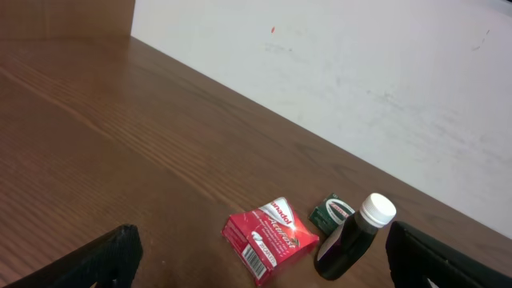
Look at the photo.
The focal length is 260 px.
[request] If you compare how far the bottle and the red Panadol box at <266, 232> are from the gripper's fingertips, which one is farther?
[reply] The bottle
[request] Would 9 cm of travel straight ahead put the fingertips further forward than the green packet? (Y/N)
[reply] N
[request] If the goal is alignment with the white cap at <378, 210>, is the correct sideways move for the gripper right or left?
[reply] Right
